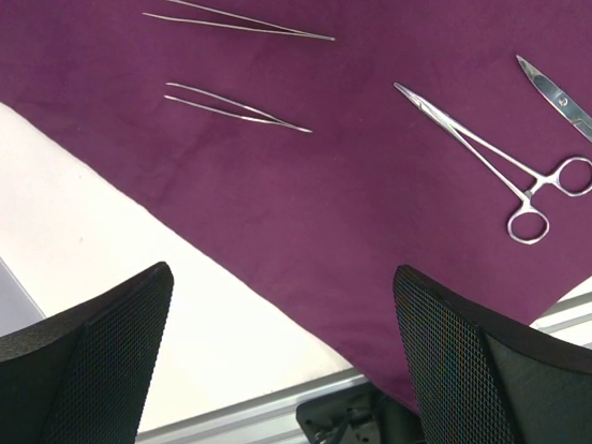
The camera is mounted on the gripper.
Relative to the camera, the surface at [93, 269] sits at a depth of 34 centimeters.
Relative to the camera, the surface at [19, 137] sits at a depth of 30 centimeters.
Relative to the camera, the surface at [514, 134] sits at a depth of 29 centimeters.
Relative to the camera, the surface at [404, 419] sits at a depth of 33 centimeters.
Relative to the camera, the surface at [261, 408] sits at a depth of 39 centimeters.
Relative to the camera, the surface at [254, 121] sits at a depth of 29 centimeters.
